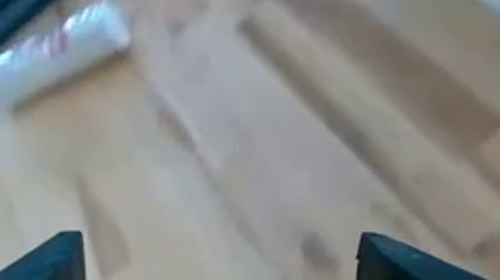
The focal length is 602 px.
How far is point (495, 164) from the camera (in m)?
0.38
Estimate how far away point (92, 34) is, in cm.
57.1
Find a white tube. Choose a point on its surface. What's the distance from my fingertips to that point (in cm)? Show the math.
Where the fingertips would meet: at (227, 253), depth ~ 10.9 cm
White tube: at (54, 52), depth ~ 58.5 cm
Ahead = object depth - fingertip depth = 58.5 - 10.9 = 47.6 cm
Right of the fingertips ~ -12.2 cm
Down from the fingertips ~ -11.5 cm
Total distance = sqrt(ahead**2 + right**2 + down**2) = sqrt(47.6**2 + (-12.2)**2 + (-11.5)**2) = 50.5 cm
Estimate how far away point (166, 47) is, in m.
0.57
